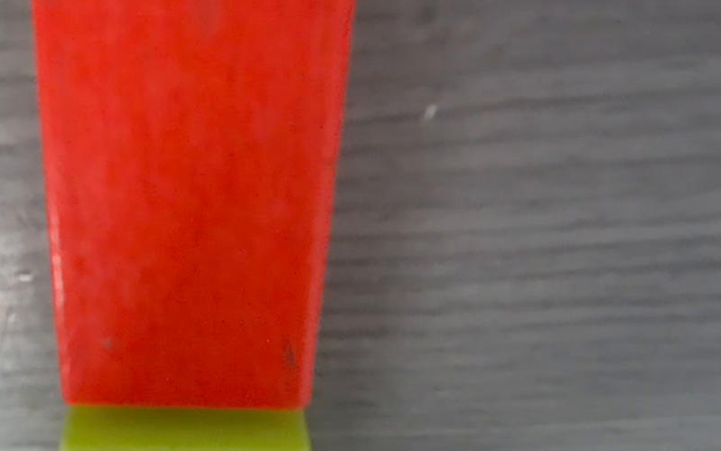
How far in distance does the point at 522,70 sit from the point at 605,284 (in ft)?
0.10

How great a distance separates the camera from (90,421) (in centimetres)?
6.7

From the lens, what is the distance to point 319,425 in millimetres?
89

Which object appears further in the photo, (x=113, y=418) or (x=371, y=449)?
(x=371, y=449)

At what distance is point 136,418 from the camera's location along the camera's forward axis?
0.224ft

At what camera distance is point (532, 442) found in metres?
0.10

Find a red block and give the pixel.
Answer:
(189, 82)

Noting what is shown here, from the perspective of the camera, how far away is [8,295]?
0.226 ft

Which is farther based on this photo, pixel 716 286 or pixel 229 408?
pixel 716 286

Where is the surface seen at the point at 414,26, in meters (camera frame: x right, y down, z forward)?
(0.005, -0.020, 0.067)

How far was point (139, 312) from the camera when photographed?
0.06m

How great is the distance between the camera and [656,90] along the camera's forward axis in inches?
3.02

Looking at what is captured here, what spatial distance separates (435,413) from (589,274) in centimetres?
2.6

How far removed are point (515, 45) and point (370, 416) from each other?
49 mm

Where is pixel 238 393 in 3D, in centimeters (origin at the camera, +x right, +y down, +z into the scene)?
(-1.4, 1.8, 7.0)

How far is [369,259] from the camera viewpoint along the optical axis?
79mm

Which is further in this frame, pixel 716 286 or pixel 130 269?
pixel 716 286

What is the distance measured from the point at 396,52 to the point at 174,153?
0.086 feet
